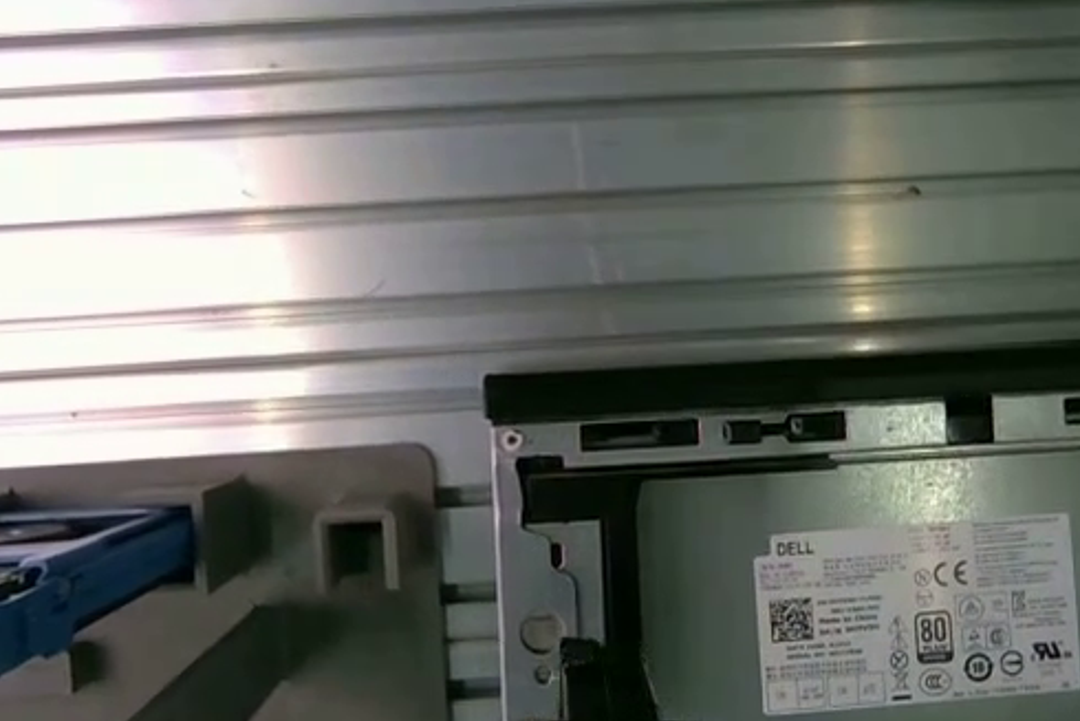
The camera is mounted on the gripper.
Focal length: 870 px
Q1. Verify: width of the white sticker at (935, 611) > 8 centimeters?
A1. no

